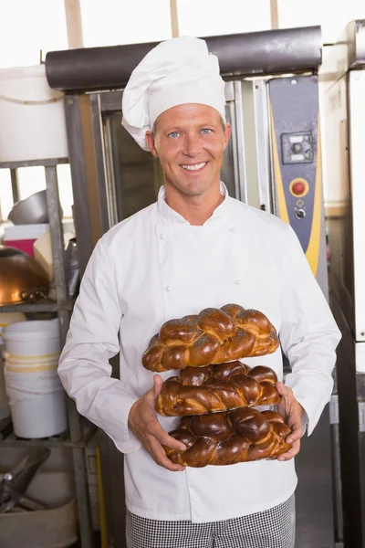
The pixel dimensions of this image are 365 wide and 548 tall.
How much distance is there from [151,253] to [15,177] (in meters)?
2.82

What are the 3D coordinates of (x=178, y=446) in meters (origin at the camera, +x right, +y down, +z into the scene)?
(-0.01, 0.31, 1.12)

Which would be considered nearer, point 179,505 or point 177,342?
point 177,342

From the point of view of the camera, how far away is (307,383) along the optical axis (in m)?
1.33

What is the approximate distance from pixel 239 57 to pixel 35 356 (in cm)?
126

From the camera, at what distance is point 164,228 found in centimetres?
143

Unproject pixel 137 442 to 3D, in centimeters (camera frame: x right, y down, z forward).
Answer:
(-10, 35, 132)

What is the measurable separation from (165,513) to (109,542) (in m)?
1.12

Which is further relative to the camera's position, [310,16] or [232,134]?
[310,16]

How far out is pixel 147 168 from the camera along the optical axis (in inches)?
85.1

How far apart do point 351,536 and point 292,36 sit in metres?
1.79

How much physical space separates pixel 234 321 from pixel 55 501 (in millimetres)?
1864

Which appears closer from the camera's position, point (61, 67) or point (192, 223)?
point (192, 223)

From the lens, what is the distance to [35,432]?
235cm

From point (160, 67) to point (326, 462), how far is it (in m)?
1.48

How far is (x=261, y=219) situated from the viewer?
4.83 ft

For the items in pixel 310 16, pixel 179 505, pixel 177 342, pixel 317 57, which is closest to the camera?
pixel 177 342

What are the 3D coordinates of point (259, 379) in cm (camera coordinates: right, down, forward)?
(14, 20, 116)

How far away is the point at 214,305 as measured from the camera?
1.37 meters

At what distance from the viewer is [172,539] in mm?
1325

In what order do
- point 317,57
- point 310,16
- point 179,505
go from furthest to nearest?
1. point 310,16
2. point 317,57
3. point 179,505

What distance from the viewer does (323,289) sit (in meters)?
2.11

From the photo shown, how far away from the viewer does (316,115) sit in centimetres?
200
